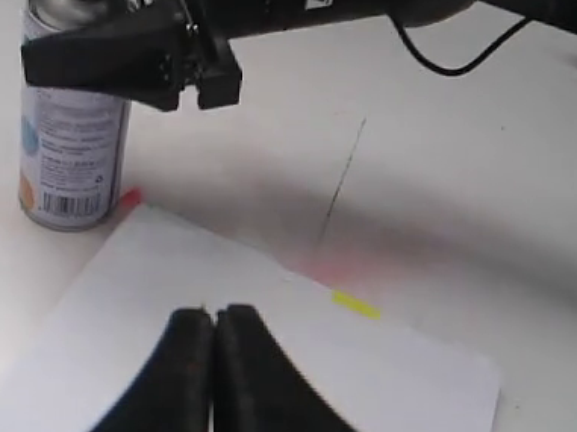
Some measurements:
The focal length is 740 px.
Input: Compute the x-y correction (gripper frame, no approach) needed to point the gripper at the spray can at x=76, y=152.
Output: left: 72 millimetres, down: 48 millimetres
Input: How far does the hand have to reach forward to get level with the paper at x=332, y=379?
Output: 239 millimetres
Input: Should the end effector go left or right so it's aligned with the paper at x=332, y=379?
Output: right
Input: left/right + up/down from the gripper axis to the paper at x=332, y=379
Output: right: 65 millimetres, down: 163 millimetres
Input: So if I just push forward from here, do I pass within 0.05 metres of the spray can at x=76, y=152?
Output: no
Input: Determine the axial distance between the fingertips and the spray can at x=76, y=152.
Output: 279 millimetres
